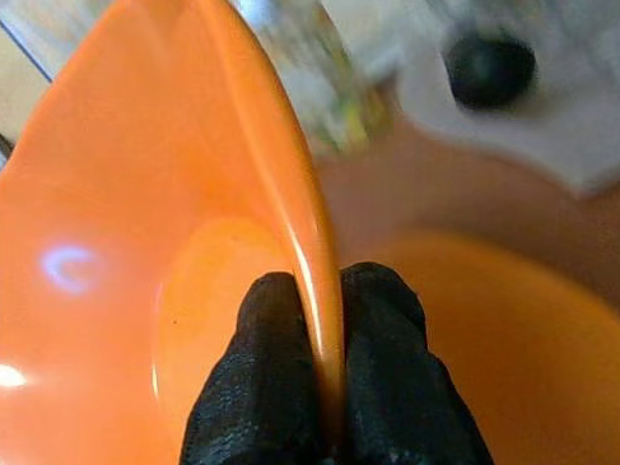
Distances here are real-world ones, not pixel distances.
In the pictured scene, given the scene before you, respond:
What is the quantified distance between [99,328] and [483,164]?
240 millimetres

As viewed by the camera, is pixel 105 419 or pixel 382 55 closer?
pixel 105 419

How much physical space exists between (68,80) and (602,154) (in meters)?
0.234

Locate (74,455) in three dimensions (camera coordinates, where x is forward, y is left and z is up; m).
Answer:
(0.189, 0.091, -0.086)

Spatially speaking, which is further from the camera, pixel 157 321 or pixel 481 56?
pixel 481 56

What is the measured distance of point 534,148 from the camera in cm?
27.7

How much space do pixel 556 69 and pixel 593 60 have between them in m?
0.023

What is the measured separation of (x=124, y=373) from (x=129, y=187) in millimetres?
75

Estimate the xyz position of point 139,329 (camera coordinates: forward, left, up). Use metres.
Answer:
(0.201, 0.069, -0.039)

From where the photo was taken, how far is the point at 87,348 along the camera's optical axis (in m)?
0.202

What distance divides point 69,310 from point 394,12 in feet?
1.390

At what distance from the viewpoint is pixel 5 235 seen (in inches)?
7.86

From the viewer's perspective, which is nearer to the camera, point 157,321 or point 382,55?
point 157,321

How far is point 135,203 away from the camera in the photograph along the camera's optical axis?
0.186 meters

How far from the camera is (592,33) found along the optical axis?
0.301 meters

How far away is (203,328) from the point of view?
17.7cm

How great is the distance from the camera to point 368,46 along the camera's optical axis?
49.8 cm

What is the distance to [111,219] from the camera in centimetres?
19.4

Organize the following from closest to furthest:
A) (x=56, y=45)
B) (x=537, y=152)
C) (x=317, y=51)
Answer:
(x=537, y=152) → (x=317, y=51) → (x=56, y=45)

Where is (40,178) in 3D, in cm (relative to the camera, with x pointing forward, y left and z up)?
(19.2, 10.6, 2.1)

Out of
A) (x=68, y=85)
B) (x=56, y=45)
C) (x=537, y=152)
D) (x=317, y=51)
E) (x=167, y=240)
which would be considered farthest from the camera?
(x=56, y=45)

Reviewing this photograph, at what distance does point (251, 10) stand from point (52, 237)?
262 mm

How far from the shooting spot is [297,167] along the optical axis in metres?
0.075
